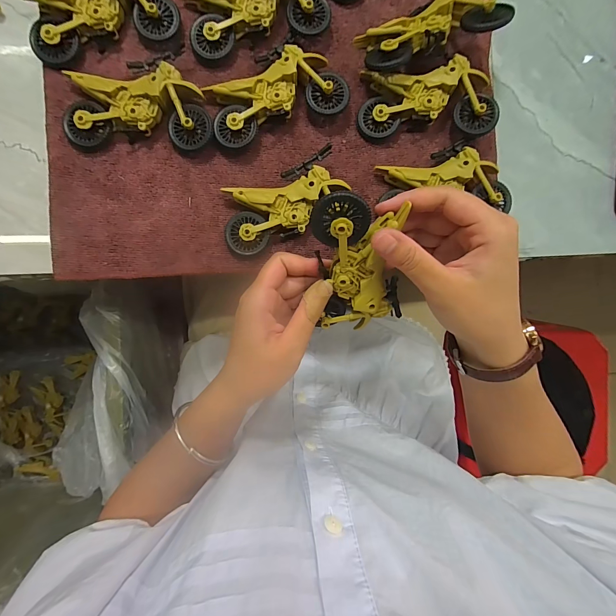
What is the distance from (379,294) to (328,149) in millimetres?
132

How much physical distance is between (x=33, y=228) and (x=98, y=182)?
69 mm

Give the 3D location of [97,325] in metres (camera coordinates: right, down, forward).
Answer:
(-0.254, 0.020, 0.365)

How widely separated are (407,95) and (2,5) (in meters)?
0.344

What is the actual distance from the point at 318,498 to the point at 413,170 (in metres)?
0.264

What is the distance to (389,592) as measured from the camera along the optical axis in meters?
0.164

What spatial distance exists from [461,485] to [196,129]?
350mm

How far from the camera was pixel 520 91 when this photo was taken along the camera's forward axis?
29.7 centimetres

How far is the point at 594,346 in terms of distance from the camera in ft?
2.169

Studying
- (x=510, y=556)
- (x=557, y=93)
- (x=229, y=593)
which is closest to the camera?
(x=229, y=593)

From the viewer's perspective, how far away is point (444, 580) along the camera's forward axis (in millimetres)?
165

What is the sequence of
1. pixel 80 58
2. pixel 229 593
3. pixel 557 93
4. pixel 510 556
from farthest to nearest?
pixel 557 93 → pixel 80 58 → pixel 510 556 → pixel 229 593

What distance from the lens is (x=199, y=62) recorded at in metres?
0.260

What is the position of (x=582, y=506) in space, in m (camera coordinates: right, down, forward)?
(0.196, 0.142, 0.230)

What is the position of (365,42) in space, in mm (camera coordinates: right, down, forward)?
(50, -234, 271)

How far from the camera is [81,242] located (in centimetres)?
25.2

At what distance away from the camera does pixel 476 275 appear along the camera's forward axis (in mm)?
188

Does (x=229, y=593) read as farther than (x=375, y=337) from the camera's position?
No

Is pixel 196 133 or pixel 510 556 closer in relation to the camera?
pixel 510 556

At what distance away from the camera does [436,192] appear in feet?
0.622

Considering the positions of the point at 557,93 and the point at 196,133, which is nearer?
the point at 196,133

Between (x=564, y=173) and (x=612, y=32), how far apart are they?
141mm

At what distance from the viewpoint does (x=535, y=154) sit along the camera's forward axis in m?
0.303
